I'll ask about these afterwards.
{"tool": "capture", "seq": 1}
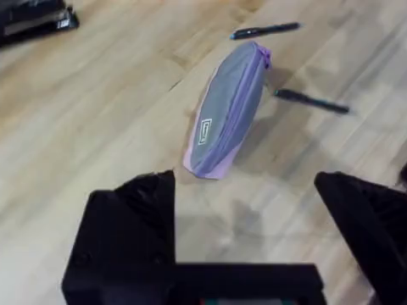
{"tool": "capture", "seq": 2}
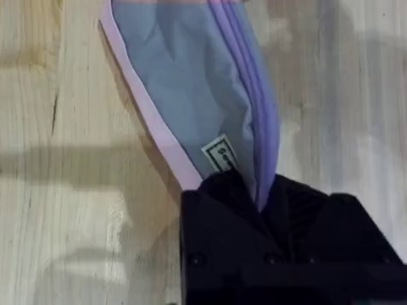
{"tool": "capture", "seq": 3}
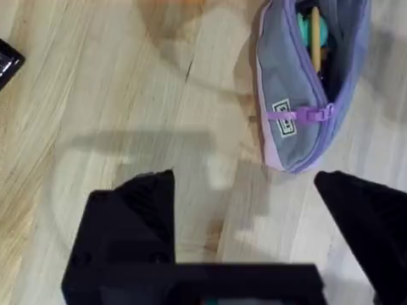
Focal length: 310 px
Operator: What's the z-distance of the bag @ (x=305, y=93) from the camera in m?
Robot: 0.317 m
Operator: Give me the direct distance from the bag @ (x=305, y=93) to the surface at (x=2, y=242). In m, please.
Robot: 0.384 m
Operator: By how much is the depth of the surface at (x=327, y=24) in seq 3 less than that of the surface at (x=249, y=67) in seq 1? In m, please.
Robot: 0.077 m
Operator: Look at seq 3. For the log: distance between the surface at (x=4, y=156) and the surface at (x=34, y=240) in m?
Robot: 0.110 m
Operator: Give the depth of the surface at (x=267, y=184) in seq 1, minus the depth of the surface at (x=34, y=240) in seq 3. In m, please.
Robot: 0.155 m
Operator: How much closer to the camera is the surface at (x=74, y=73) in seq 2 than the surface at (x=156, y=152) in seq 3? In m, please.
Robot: 0.145 m
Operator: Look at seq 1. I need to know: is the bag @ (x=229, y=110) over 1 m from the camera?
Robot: No
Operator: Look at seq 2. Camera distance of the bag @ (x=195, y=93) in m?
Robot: 0.200 m
